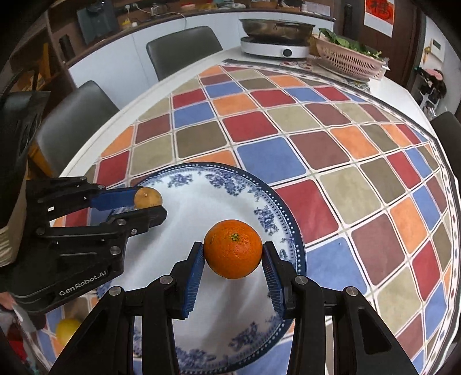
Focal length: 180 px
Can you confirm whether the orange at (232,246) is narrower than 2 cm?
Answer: No
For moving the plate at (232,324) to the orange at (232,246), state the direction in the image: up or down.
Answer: Up
